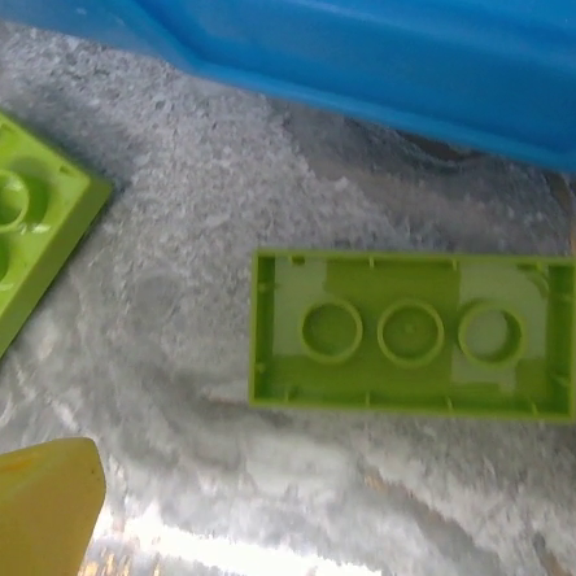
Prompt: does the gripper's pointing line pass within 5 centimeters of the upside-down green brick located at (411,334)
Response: yes

